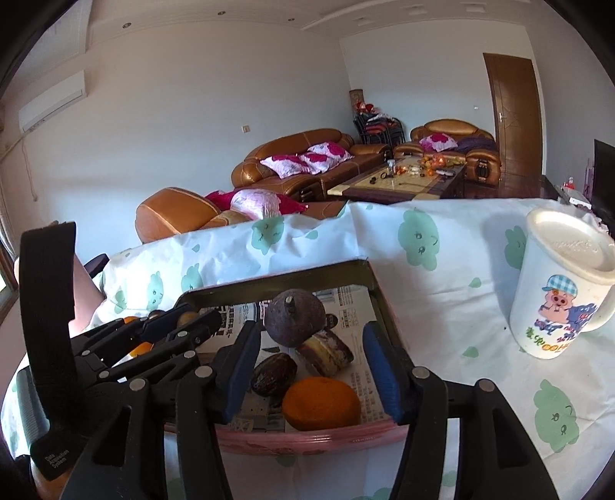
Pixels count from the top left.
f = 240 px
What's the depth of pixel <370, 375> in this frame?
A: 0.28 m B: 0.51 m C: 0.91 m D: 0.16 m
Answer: D: 0.16 m
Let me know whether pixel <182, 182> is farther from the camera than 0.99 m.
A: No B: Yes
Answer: B: Yes
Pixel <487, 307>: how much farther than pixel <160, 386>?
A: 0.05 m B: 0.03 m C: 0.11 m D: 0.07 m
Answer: C: 0.11 m
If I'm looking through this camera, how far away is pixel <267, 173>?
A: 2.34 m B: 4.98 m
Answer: A: 2.34 m
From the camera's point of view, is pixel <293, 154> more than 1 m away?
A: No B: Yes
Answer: B: Yes
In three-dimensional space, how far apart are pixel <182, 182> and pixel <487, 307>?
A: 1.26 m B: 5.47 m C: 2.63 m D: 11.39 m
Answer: C: 2.63 m
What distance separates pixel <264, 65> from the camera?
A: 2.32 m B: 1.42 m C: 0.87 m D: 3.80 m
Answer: A: 2.32 m
